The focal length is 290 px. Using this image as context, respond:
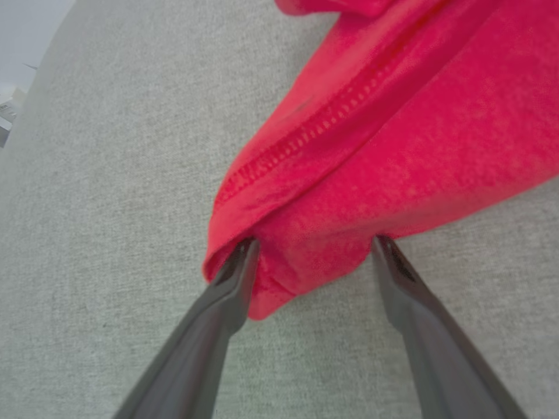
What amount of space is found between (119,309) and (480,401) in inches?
4.99

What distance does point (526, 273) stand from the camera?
0.265 feet

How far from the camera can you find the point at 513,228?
0.279ft

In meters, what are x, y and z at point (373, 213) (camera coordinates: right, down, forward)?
(0.030, 0.001, 0.092)

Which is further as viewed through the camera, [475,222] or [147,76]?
[147,76]

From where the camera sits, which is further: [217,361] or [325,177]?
[325,177]

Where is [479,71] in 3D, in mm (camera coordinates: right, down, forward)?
(65, -45, 86)

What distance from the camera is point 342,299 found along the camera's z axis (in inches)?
3.98

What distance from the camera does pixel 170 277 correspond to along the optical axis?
0.390 ft

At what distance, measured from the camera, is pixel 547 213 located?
8.2 centimetres

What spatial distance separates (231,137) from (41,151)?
0.153 meters

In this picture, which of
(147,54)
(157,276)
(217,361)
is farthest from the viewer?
(147,54)

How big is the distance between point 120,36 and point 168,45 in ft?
0.208

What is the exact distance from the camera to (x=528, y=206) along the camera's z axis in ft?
0.279

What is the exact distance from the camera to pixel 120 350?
12.1 centimetres

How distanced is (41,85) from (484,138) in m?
0.321

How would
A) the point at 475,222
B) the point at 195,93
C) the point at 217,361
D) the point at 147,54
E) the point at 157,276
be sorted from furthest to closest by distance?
the point at 147,54 > the point at 195,93 > the point at 157,276 > the point at 475,222 > the point at 217,361

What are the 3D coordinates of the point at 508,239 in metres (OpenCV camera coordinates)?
(0.073, 0.010, 0.085)

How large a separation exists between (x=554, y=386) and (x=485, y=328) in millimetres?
23

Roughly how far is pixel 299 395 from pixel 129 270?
3.31 inches

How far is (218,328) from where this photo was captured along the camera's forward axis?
0.071 meters

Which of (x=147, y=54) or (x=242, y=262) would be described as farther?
(x=147, y=54)

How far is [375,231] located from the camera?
0.312ft
